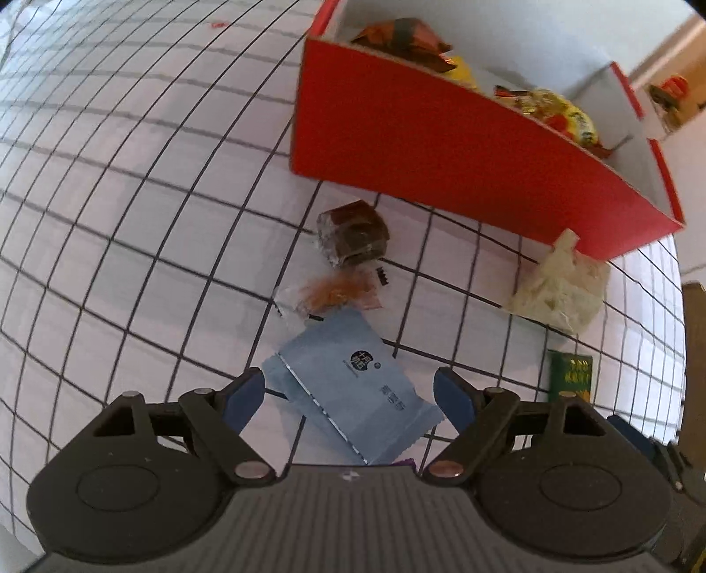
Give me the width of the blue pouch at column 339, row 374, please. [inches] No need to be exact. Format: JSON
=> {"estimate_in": 2}
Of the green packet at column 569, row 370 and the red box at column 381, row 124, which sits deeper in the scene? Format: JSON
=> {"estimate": "green packet"}
